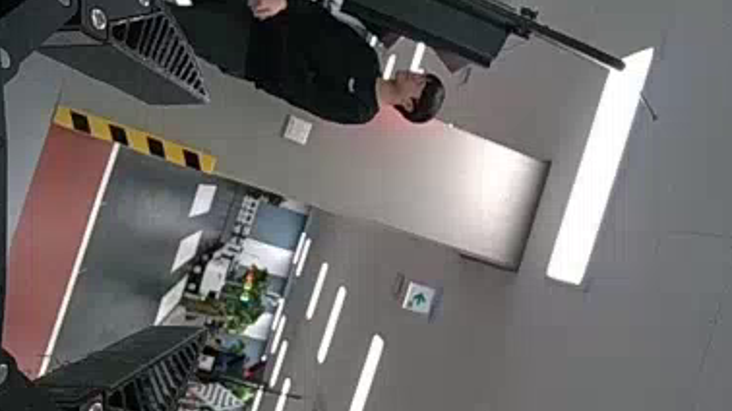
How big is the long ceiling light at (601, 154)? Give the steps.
Actual size ≈ 122.7 cm
Edge pixels: (562, 280), (634, 52)
Apparent size = √((634 − 562)² + (280 − 52)²) = 239 px
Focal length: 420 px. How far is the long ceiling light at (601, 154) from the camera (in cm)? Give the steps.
Depth = focal length × actual size ÷ apparent size = 420 × 122.7 ÷ 239 = 215.6 cm
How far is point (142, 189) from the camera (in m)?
3.829
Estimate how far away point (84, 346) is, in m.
3.627
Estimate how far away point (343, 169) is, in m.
2.333
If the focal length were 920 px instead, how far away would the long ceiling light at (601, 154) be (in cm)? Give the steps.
Depth = focal length × actual size ÷ apparent size = 920 × 122.7 ÷ 239 = 472.3 cm
